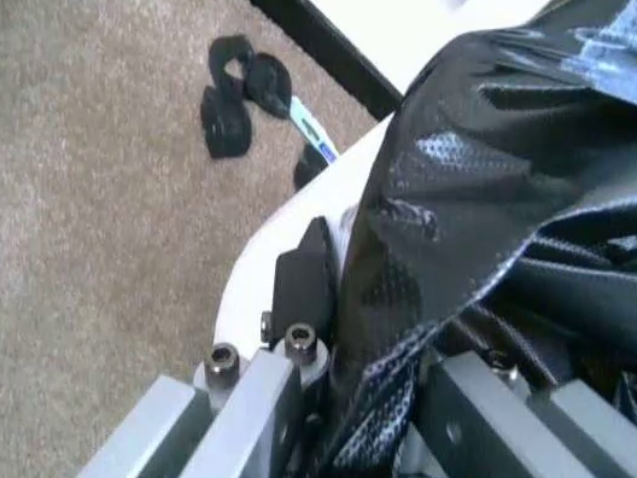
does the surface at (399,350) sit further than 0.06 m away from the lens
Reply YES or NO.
YES
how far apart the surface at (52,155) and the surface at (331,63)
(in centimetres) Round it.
About 35 cm
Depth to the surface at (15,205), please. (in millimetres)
About 312 mm
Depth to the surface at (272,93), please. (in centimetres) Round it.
About 49 cm
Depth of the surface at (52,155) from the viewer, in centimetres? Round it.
About 33 cm
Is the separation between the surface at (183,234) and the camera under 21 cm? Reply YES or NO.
NO
